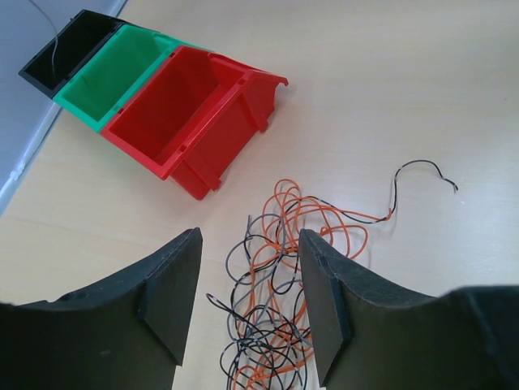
Input: So which is further, the black bin at (89,30) or the red plastic bin at (191,118)?
Output: black bin
Input: Is the red plastic bin at (191,118)'s width under 5 centimetres?
Output: No
